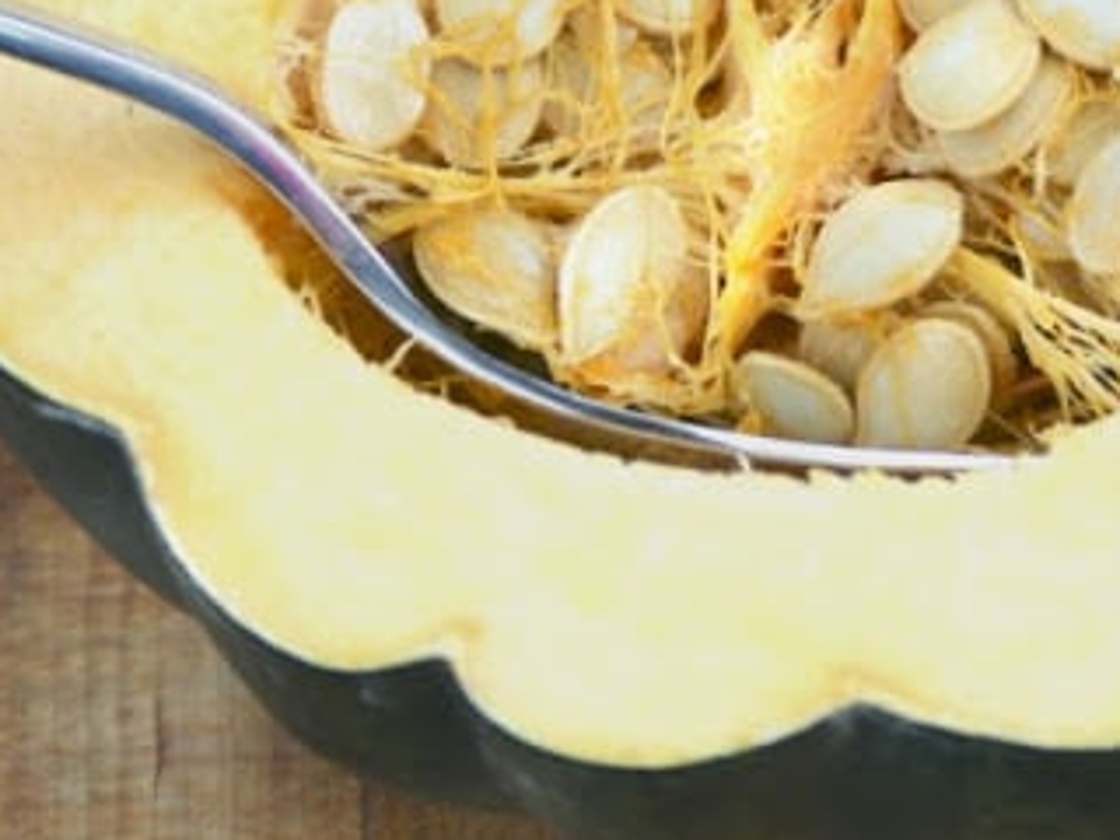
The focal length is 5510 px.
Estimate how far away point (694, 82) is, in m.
0.405
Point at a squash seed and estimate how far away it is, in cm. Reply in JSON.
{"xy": [631, 285], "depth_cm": 39.2}
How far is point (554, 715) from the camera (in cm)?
35.6
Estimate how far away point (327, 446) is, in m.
0.369
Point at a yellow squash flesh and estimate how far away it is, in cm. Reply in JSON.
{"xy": [824, 568], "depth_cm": 36.2}
